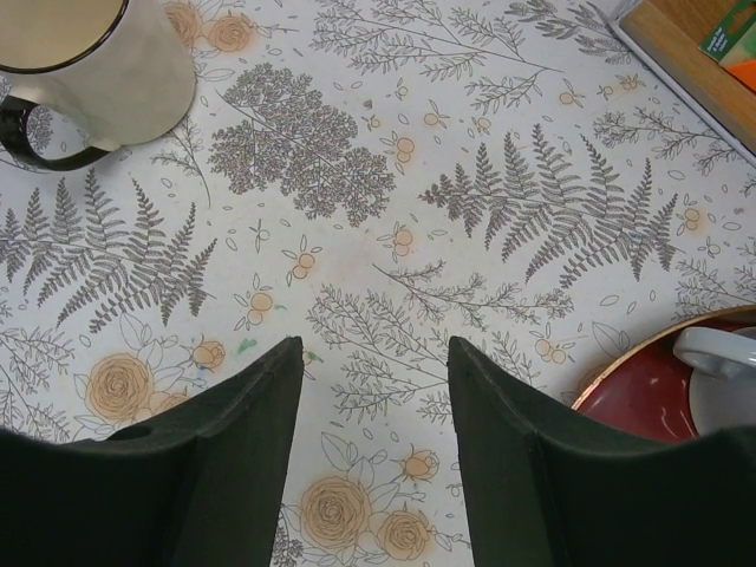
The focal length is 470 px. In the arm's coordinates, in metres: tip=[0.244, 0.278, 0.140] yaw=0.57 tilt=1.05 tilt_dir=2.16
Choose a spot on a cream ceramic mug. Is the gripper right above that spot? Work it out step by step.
Cream ceramic mug: at (109, 64)
Going straight down, the gripper lands at: (384, 359)
Error right in the image: about -0.133 m
Error up in the image: about 0.140 m
Image right, in the arm's axes = (cos(yaw), sin(yaw)) = (cos(0.57), sin(0.57)) = (0.842, 0.540)
Image up, in the arm's axes = (-sin(yaw), cos(yaw)) = (-0.540, 0.842)
Move = error right * image right + error up * image up = -0.133 * (0.842, 0.540) + 0.140 * (-0.540, 0.842) = (-0.188, 0.046) m
Target = tip + move = (0.244, 0.278) + (-0.188, 0.046) = (0.056, 0.324) m
Length of the move = sqrt((-0.188)^2 + 0.046^2) = 0.194 m
Lined up (within 0.02 m)? 0.194 >= 0.02, so no
